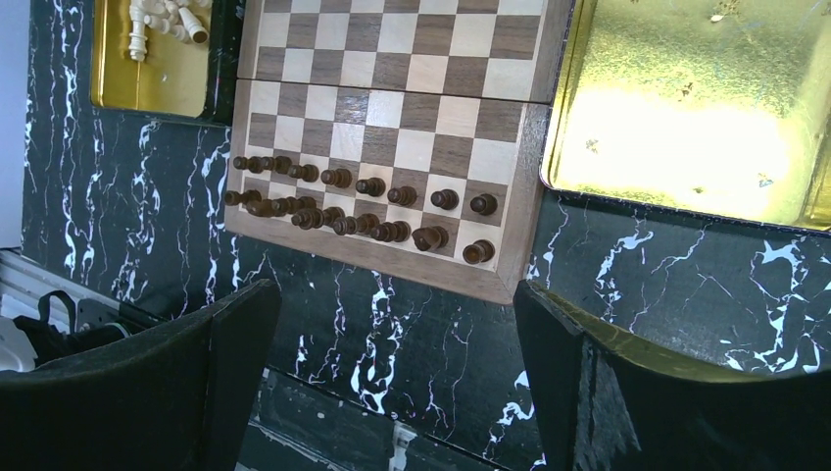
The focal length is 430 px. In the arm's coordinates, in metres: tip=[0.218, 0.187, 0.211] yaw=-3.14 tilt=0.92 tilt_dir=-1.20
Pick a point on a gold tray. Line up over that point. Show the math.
Gold tray: pixel (694, 98)
Spot straight below the gripper: (505, 256)
Gap right in the picture ≈ 0.118 m
Gap up in the picture ≈ 0.103 m
Picture right, in the arm's axes = (cos(yaw), sin(yaw)) = (cos(-3.14), sin(-3.14)) = (-1.000, -0.002)
Picture up, in the arm's axes = (-sin(yaw), cos(yaw)) = (0.002, -1.000)
Move = gap right × picture right + gap up × picture up = 0.118 × (-1.000, -0.002) + 0.103 × (0.002, -1.000) = (-0.118, -0.103) m
Target = tip + move = (0.218, 0.187) + (-0.118, -0.103) = (0.100, 0.084) m
Distance to move = √((-0.118)² + (-0.103)²) = 0.157 m
Lined up already (within 0.02 m)? 0.157 ≥ 0.02, so no
